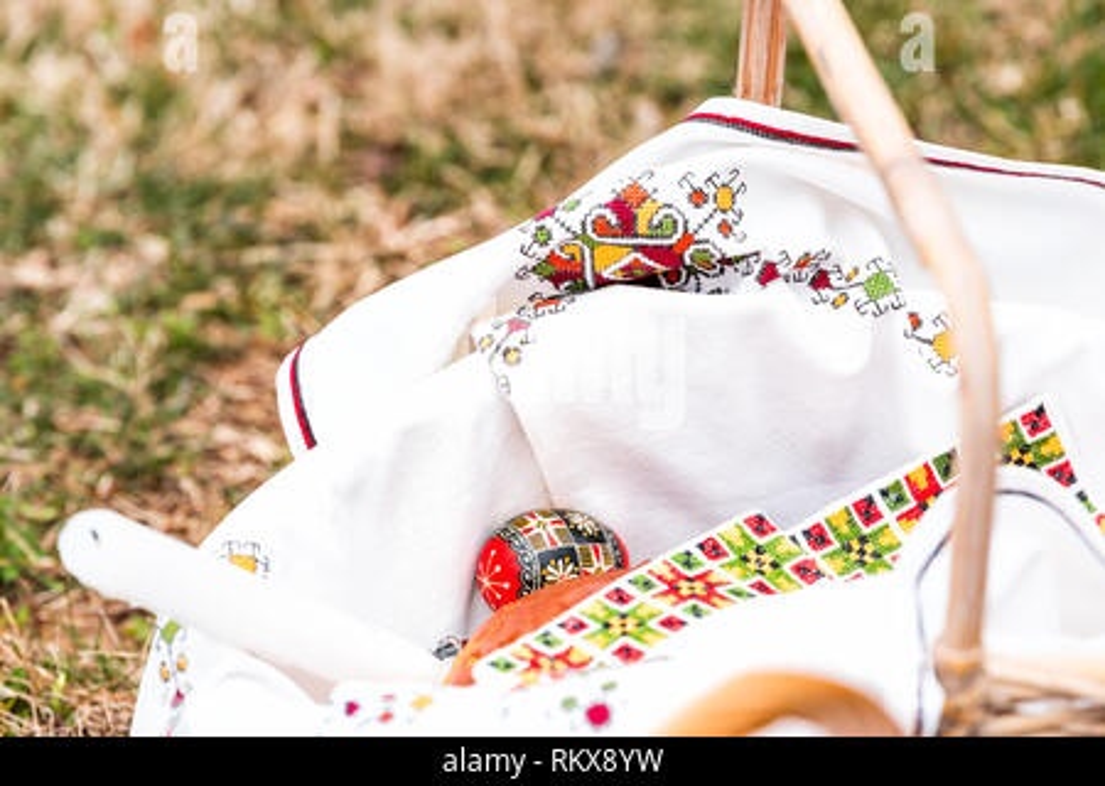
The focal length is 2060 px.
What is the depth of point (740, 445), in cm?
81.0
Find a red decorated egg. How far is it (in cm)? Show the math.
Position in the image: (543, 553)
Endpoints: (477, 571), (617, 536)
Apparent size = √((617 - 477)² + (571 - 536)²) = 144 px
Real size ≈ 5.5 cm
Distance from the camera = focal length · real size / apparent size = 2060 · 5.5 / 144 = 78.7 cm
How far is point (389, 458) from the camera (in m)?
0.755
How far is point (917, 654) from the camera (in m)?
0.630
